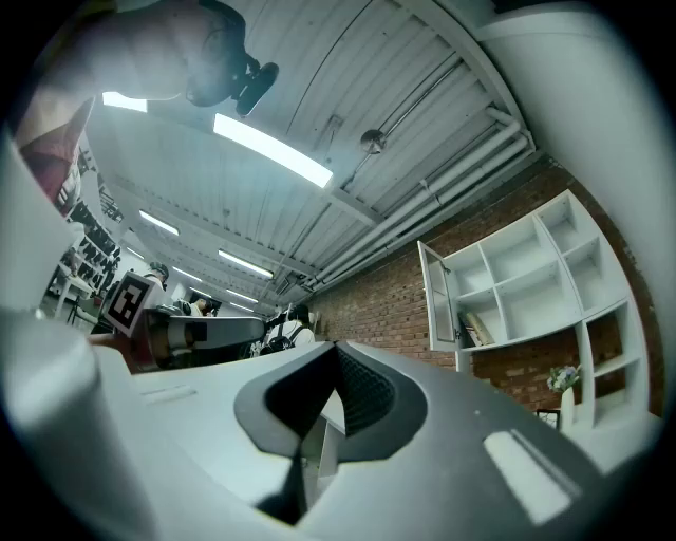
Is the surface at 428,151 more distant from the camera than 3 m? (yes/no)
no

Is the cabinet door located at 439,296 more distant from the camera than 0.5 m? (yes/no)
yes

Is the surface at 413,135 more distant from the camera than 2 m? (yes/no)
no

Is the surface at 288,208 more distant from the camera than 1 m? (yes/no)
yes

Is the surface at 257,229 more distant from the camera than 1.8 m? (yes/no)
yes

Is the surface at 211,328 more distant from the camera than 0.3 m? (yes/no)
no

